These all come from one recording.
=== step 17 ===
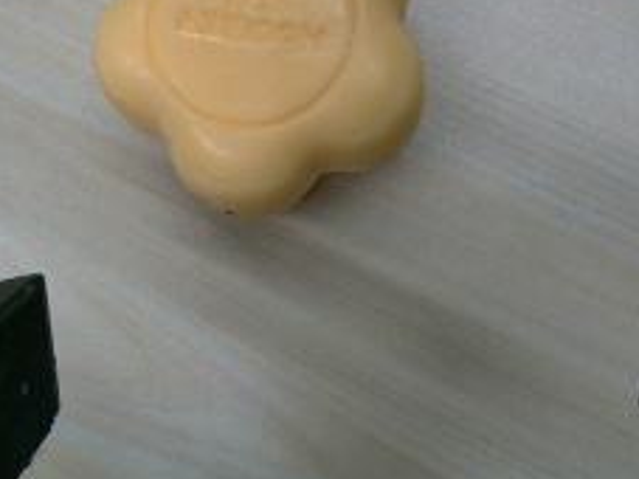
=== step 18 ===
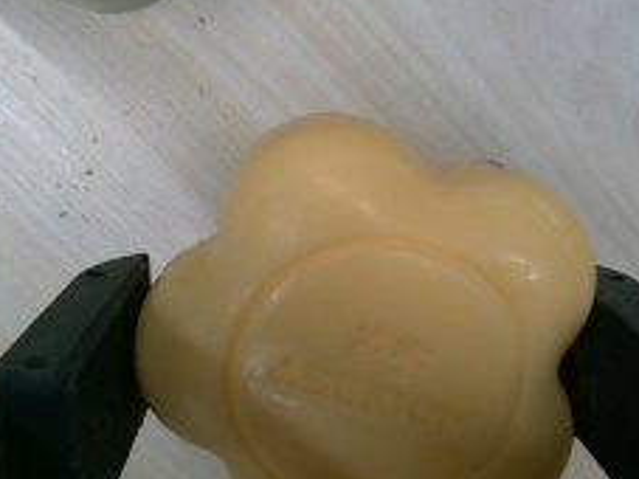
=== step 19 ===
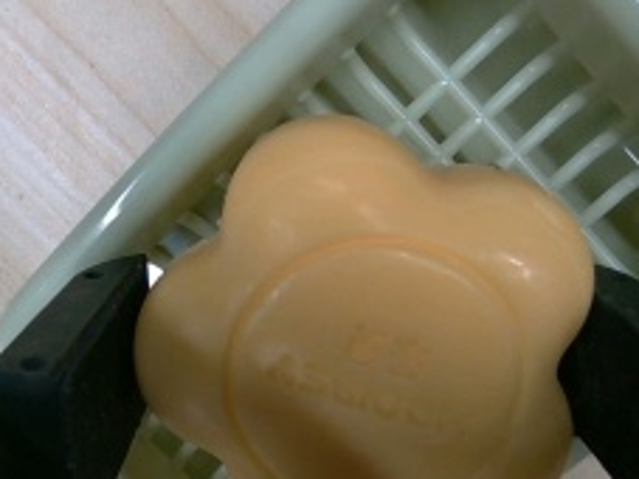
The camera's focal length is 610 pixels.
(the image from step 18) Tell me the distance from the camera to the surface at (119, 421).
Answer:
8.0 cm.
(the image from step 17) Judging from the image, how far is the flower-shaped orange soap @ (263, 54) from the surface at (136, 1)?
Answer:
Looks like 2.8 cm.
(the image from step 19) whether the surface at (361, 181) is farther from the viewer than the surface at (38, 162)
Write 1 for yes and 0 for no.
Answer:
0
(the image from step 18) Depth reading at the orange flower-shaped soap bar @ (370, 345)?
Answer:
It's about 7.3 cm away.
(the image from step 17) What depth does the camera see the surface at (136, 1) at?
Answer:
Estimated at 11.7 cm.
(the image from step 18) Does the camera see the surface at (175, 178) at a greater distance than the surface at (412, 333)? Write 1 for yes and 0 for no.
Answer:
1
